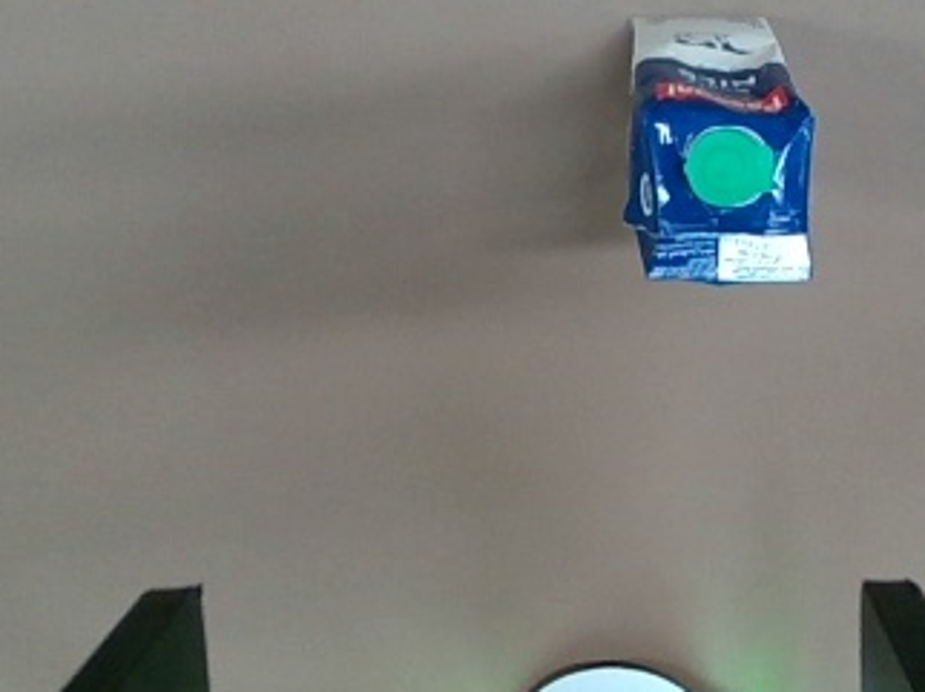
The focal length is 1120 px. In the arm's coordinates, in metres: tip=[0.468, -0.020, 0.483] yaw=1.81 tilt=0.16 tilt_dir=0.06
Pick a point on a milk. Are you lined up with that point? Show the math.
Milk: pixel (719, 190)
Going straight down, the gripper lands at: (602, 70)
Gap right in the image: about 0.050 m
Gap up in the image: about -0.015 m
Image right, in the arm's axes = (cos(yaw), sin(yaw)) = (cos(1.81), sin(1.81)) = (-0.237, 0.972)
Image up, in the arm's axes = (-sin(yaw), cos(yaw)) = (-0.972, -0.237)
Move = gap right * image right + gap up * image up = 0.050 * (-0.237, 0.972) + (-0.015) * (-0.972, -0.237) = (0.003, 0.052) m
New position = tip + move = (0.468, -0.020) + (0.003, 0.052) = (0.471, 0.032) m
Length of the move = sqrt(0.003^2 + 0.052^2) = 0.052 m
Lined up (within 0.02 m)? 0.052 >= 0.02, so no
